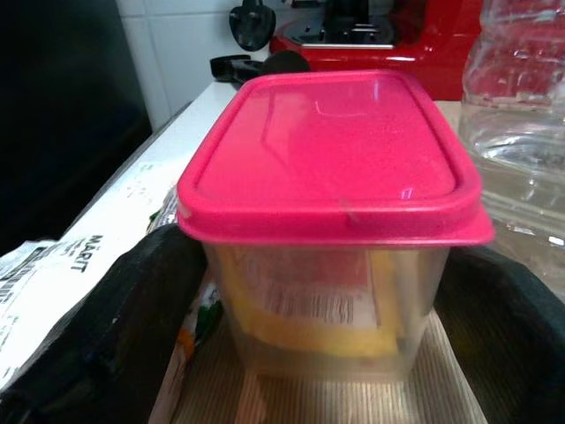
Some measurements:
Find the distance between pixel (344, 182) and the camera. 71 millimeters
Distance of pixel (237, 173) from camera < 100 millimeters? yes
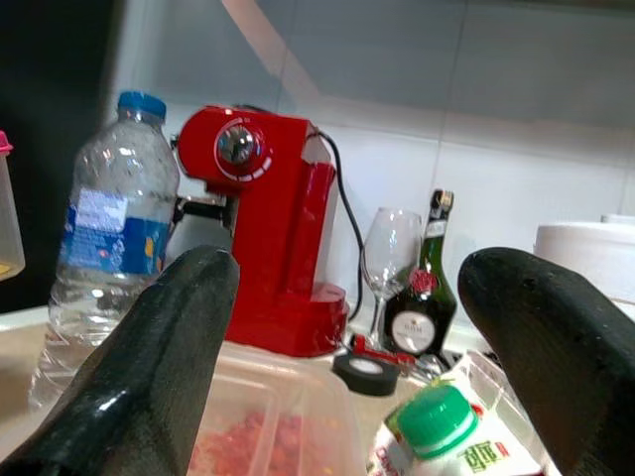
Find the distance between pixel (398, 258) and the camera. 552 millimeters
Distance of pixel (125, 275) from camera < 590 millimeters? yes
